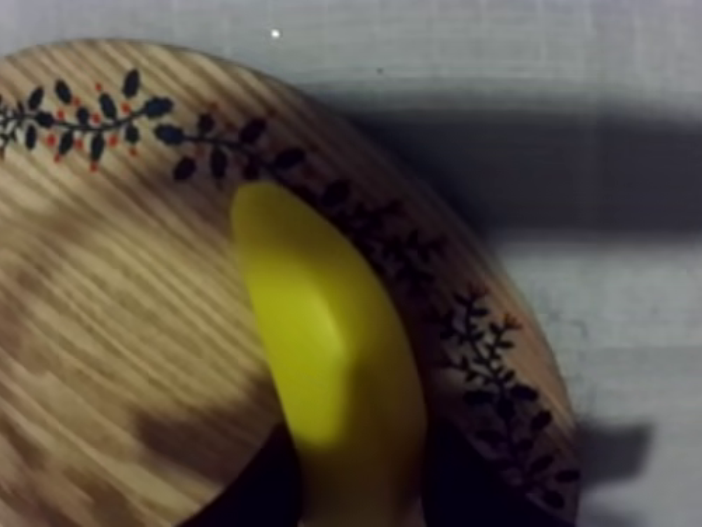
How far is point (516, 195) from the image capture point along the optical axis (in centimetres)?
8.8

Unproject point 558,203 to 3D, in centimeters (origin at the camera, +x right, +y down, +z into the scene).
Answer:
(3.5, -1.0, 8.7)

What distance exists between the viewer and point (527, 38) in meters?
0.079

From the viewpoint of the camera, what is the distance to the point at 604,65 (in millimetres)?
78

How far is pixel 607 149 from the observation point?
83 mm

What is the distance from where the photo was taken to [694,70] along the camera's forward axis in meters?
0.075

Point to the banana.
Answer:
(328, 351)

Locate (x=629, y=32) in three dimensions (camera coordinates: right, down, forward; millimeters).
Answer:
(46, -38, 75)

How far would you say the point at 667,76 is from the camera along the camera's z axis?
0.251 feet

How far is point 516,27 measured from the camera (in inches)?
3.08

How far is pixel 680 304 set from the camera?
0.088 metres
